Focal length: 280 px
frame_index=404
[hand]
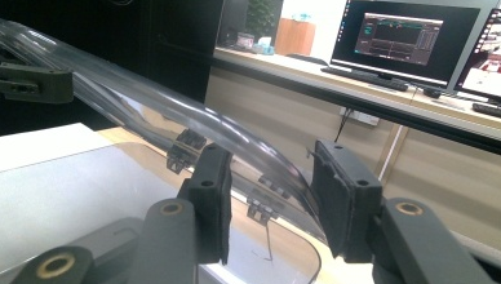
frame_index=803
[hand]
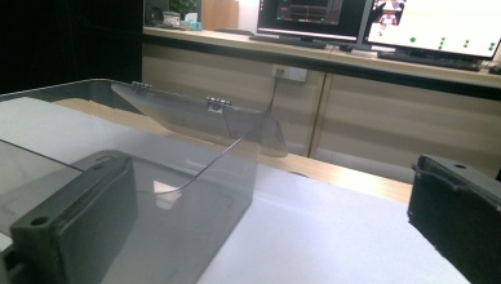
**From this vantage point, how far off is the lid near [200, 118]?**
32.2 cm from the camera.

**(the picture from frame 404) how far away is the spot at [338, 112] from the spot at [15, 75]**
Roughly 127.2 cm in a straight line.

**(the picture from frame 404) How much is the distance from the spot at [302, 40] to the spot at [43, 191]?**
Approximately 401.6 cm.

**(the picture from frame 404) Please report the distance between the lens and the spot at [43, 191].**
24.5 cm.

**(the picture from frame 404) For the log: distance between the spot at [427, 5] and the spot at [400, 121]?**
That's roughly 82.1 cm.

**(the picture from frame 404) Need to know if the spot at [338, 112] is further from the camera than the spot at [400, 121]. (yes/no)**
yes

